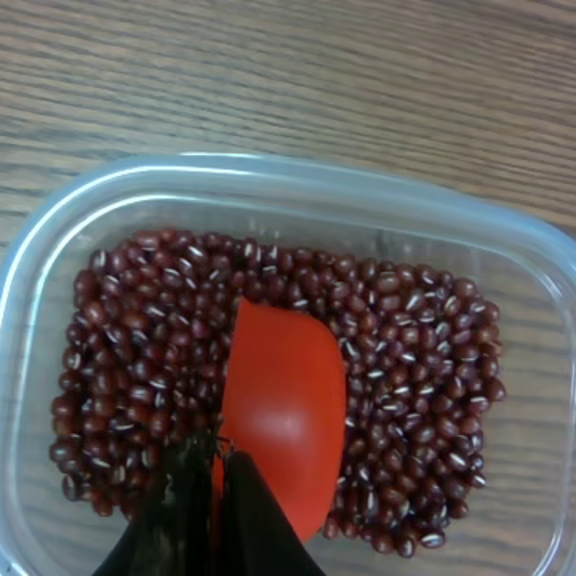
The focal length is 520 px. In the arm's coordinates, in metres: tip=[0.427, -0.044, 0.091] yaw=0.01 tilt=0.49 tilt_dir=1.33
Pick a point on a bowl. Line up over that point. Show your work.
Bowl: at (538, 528)
Where the gripper would land: (196, 409)
Error right in the image: about 0.138 m
Error up in the image: about -0.056 m
Image right, in the arm's axes = (cos(yaw), sin(yaw)) = (cos(0.01), sin(0.01)) = (1.000, 0.010)
Image up, in the arm's axes = (-sin(yaw), cos(yaw)) = (-0.010, 1.000)
Move = error right * image right + error up * image up = 0.138 * (1.000, 0.010) + (-0.056) * (-0.010, 1.000) = (0.139, -0.055) m
Goal = tip + move = (0.427, -0.044) + (0.139, -0.055) = (0.566, -0.099) m
Distance to move = sqrt(0.139^2 + (-0.055)^2) = 0.149 m
Lined up before the move (within 0.02 m)? 0.149 >= 0.02, so no
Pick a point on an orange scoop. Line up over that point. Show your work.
Orange scoop: at (285, 368)
Where the gripper would land: (196, 409)
Error right in the image: about 0.017 m
Error up in the image: about 0.017 m
Image right, in the arm's axes = (cos(yaw), sin(yaw)) = (cos(0.01), sin(0.01)) = (1.000, 0.010)
Image up, in the arm's axes = (-sin(yaw), cos(yaw)) = (-0.010, 1.000)
Move = error right * image right + error up * image up = 0.017 * (1.000, 0.010) + 0.017 * (-0.010, 1.000) = (0.017, 0.017) m
Goal = tip + move = (0.427, -0.044) + (0.017, 0.017) = (0.444, -0.027) m
Distance to move = sqrt(0.017^2 + 0.017^2) = 0.024 m
Lined up before the move (within 0.02 m)? 0.024 >= 0.02, so no
